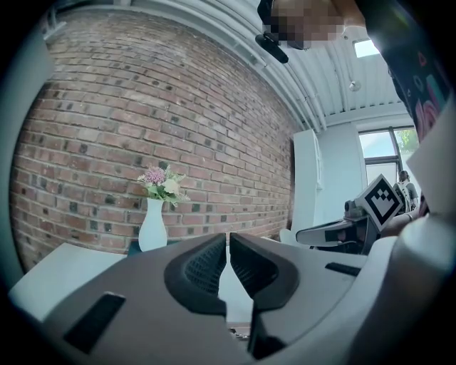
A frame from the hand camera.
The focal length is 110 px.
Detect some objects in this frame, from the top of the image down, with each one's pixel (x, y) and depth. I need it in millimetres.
1. flower bouquet: [160, 184], 313 mm
2. white vase: [152, 234], 307 mm

